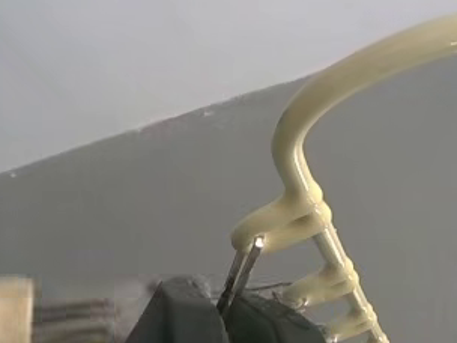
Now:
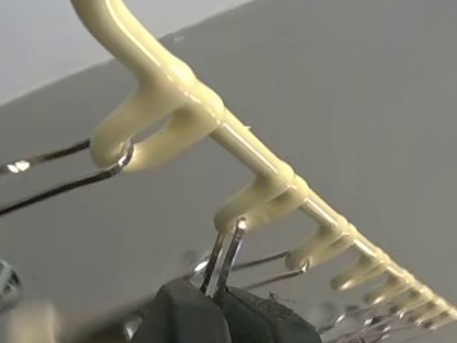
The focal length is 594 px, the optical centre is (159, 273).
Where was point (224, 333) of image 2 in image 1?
on the gripper
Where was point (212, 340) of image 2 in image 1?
on the gripper
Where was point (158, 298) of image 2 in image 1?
on the gripper
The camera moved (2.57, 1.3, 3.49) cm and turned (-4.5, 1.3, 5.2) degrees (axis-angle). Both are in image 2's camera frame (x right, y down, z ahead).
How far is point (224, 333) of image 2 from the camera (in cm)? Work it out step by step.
Match in image 1: it moves with the camera, so can't triangulate
Depth by eye: about 7.8 cm
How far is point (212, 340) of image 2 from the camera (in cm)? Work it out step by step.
Match in image 1: it moves with the camera, so can't triangulate
Depth by eye: about 7.5 cm
